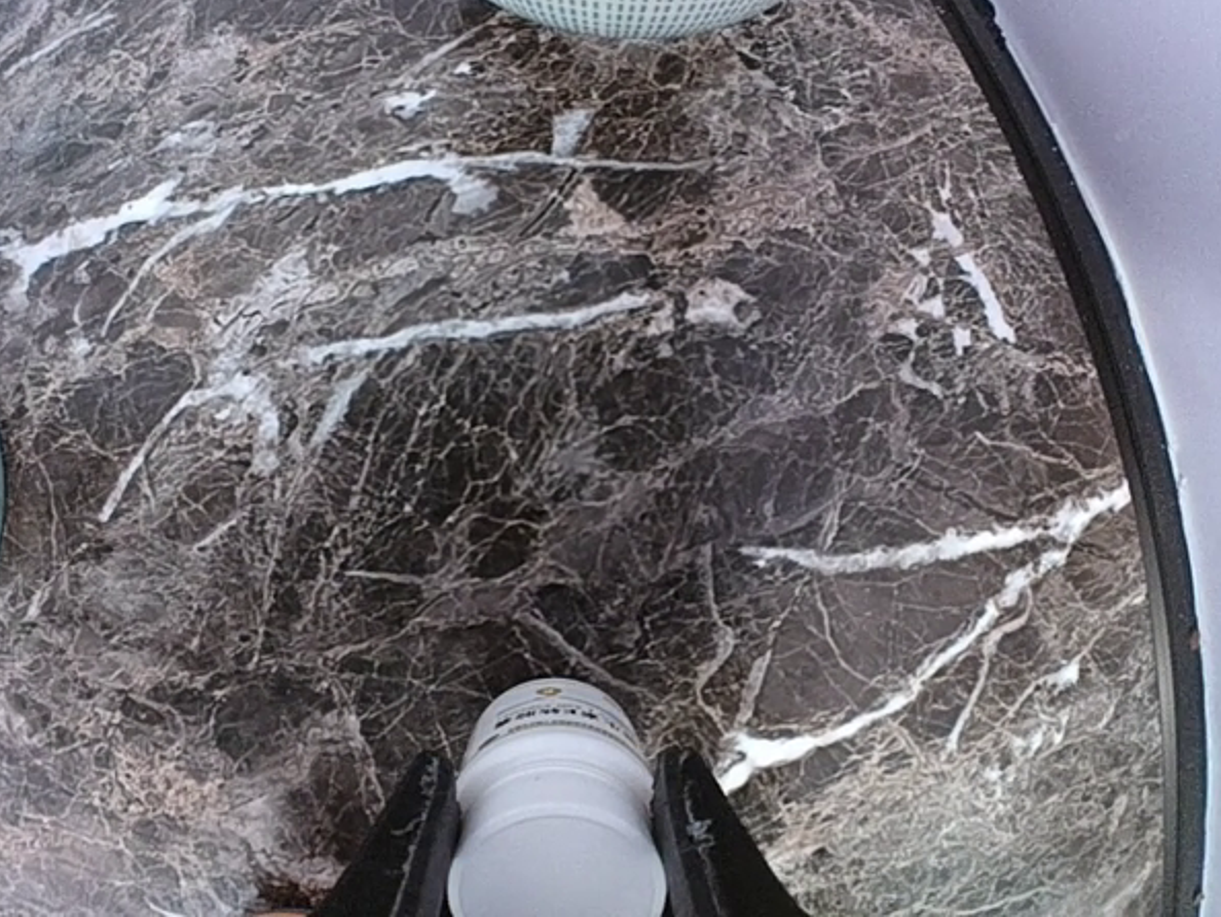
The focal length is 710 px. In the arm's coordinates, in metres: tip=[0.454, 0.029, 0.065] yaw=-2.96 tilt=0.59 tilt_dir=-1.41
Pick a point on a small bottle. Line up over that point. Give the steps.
Small bottle: at (558, 844)
Going straight down, the gripper lands at: (557, 782)
Offset right in the picture ≈ 0.000 m
Offset up in the picture ≈ -0.003 m
Picture right, in the arm's axes = (cos(yaw), sin(yaw)) = (cos(-2.96), sin(-2.96)) = (-0.984, -0.181)
Picture up, in the arm's axes = (-sin(yaw), cos(yaw)) = (0.181, -0.984)
Move = offset right · picture right + offset up · picture up = 0.000 · (-0.984, -0.181) + (-0.003) · (0.181, -0.984) = (-0.001, 0.003) m
Target = tip + move = (0.454, 0.029) + (-0.001, 0.003) = (0.453, 0.032) m
Length of the move = √((-0.001)² + 0.003²) = 0.003 m
Already lined up (within 0.02 m)? 0.003 < 0.02, so yes
